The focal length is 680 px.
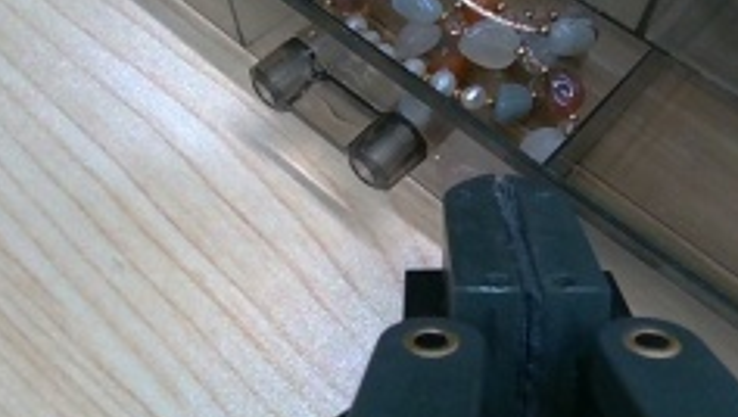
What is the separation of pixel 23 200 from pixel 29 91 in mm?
27

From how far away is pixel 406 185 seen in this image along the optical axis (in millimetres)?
134

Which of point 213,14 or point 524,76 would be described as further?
point 213,14

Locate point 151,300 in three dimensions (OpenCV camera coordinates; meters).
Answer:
(-0.039, 0.017, 0.128)

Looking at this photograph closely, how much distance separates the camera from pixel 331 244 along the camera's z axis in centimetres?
13.2

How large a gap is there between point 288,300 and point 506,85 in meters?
0.06

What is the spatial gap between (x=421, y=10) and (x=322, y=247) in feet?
0.19

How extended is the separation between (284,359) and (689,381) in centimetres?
7.6

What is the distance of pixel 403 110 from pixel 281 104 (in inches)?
1.65

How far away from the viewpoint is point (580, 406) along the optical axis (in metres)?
0.07

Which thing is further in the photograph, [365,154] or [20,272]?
[20,272]

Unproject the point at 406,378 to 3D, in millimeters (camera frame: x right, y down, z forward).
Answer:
(4, 16, 65)

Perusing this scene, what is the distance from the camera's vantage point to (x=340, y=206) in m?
0.14

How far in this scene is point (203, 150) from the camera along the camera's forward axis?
0.471 feet

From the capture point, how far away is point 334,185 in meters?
0.14

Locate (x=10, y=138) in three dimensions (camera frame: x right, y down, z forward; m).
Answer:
(-0.073, -0.015, 0.147)

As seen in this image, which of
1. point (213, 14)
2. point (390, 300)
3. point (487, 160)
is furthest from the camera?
point (213, 14)

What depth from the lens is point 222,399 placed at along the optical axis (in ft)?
0.39

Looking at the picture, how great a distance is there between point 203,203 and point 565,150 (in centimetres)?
7.1

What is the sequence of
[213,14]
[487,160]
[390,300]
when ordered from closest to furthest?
[487,160]
[390,300]
[213,14]

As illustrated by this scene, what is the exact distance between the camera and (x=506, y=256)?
3.13 inches

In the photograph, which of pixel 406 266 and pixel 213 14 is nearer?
pixel 406 266

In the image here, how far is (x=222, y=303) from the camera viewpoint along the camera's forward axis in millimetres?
127
